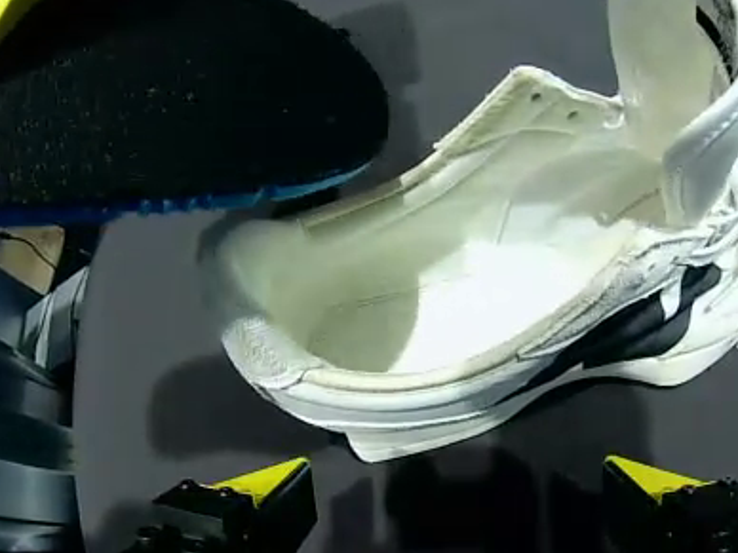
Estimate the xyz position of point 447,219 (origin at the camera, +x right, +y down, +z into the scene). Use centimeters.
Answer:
(3.0, -2.3, 15.5)

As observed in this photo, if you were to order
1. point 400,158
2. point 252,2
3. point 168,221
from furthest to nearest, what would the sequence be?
1. point 168,221
2. point 400,158
3. point 252,2

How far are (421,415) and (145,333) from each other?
9.58 inches

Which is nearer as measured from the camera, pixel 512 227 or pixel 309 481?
pixel 309 481

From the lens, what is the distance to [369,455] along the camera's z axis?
0.577 feet

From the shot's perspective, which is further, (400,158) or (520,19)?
(520,19)

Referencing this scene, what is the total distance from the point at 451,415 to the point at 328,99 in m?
0.101

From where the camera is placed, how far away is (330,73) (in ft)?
0.320

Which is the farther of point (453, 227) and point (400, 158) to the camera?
point (400, 158)

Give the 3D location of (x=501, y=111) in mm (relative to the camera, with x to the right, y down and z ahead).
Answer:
(38, -53, 114)

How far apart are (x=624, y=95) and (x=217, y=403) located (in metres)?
0.251

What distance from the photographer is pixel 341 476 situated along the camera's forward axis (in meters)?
0.183

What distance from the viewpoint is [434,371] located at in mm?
107

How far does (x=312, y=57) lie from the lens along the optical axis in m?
0.096

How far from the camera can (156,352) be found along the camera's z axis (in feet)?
0.851

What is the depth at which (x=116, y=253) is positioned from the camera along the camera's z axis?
0.332 metres

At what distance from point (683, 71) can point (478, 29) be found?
309 mm

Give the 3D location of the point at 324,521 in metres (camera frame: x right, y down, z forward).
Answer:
(-0.028, 0.120, 0.175)

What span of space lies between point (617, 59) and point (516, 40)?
0.264 metres

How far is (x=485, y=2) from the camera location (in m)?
0.357

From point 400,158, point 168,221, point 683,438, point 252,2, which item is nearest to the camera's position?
point 252,2

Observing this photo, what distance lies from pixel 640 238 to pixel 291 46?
0.321ft

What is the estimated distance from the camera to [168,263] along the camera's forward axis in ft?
0.971
